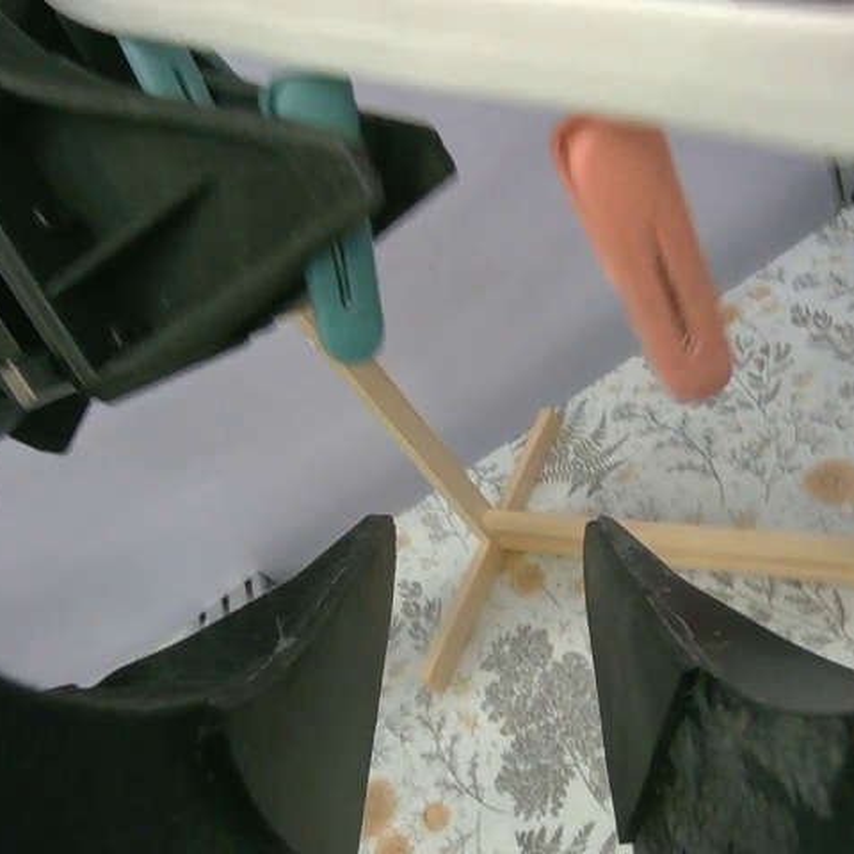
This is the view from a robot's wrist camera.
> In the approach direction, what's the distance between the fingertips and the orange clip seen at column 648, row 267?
3cm
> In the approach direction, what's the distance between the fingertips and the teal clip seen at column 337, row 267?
4cm
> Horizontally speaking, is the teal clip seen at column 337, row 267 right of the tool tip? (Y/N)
N
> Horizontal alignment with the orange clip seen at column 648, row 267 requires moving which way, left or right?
right
